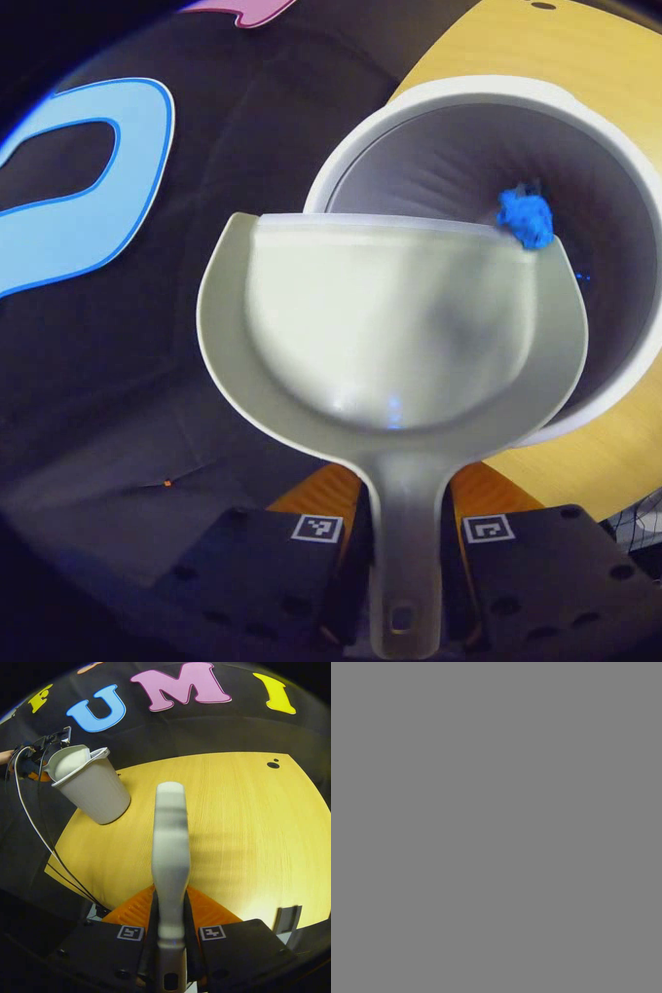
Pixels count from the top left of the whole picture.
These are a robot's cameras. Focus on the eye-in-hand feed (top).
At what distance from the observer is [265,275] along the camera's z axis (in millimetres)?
159

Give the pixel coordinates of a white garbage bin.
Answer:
(657,236)

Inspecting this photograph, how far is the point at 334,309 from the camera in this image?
0.15 metres

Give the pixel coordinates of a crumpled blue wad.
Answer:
(526, 218)

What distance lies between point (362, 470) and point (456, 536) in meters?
0.04

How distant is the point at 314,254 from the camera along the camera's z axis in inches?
6.12

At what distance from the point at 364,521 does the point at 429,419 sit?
0.07 metres

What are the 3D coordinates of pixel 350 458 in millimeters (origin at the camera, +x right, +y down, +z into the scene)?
(5, 54, 107)

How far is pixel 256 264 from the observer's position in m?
0.16

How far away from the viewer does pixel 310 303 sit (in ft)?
0.51

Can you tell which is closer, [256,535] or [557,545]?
[557,545]

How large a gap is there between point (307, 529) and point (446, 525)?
42 millimetres

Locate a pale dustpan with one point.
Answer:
[384, 314]

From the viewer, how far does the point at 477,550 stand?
0.05 m

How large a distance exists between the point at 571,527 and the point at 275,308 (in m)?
0.16

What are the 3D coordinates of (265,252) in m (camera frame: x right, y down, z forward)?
(-0.036, -0.047, 0.161)

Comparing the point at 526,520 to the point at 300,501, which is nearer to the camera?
the point at 526,520

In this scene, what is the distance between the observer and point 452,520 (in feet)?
0.23

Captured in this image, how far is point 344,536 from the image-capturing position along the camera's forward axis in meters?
0.07

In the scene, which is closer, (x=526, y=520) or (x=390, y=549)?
(x=526, y=520)
